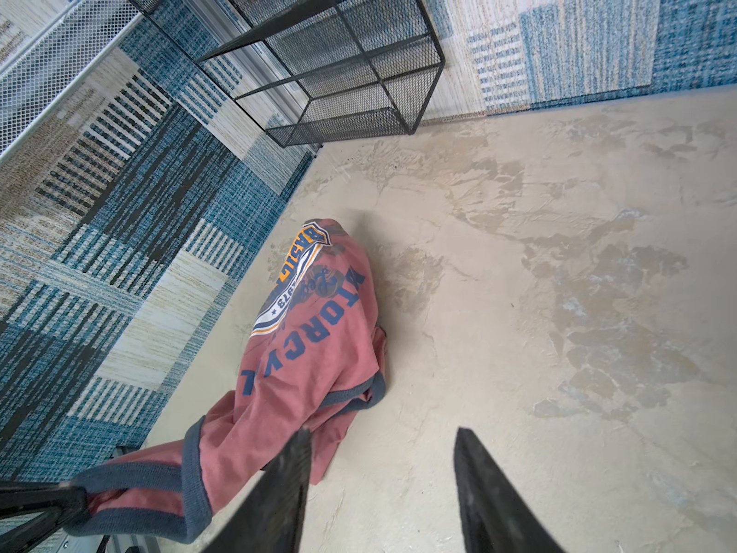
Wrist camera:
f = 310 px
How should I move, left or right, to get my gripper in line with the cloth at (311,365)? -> Left.
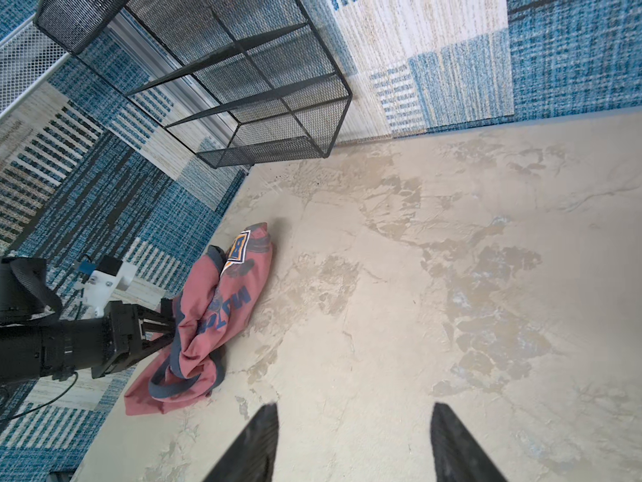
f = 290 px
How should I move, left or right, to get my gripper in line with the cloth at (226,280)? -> Left.
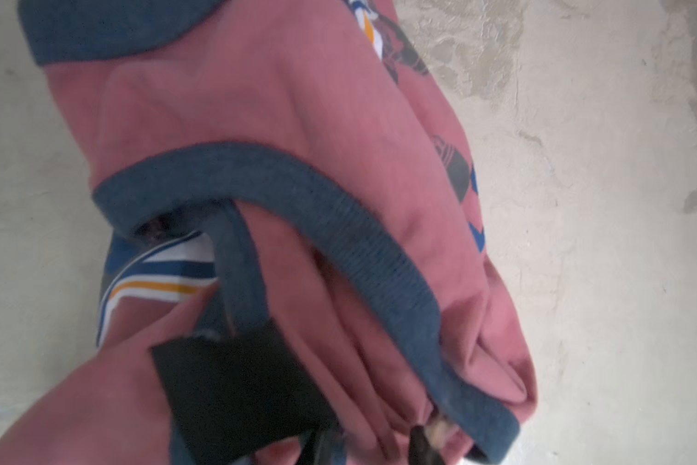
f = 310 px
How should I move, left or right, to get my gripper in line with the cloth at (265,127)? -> Left.
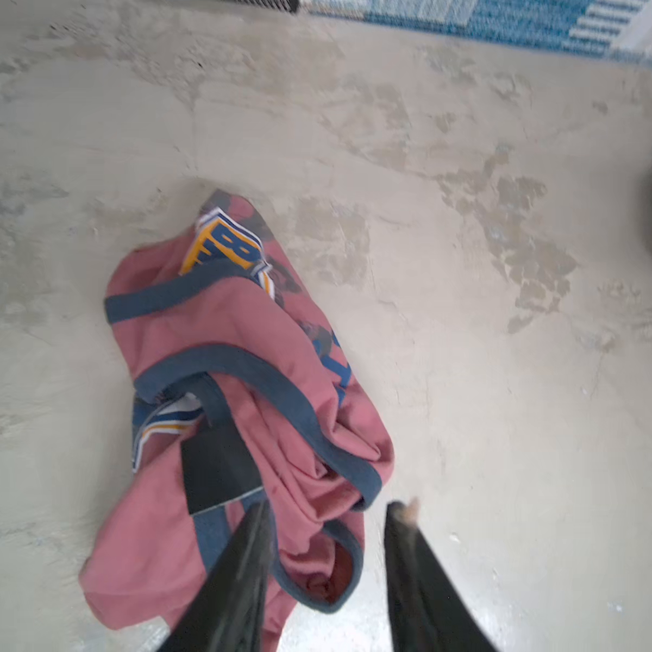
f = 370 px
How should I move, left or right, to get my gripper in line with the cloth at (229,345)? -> Left.
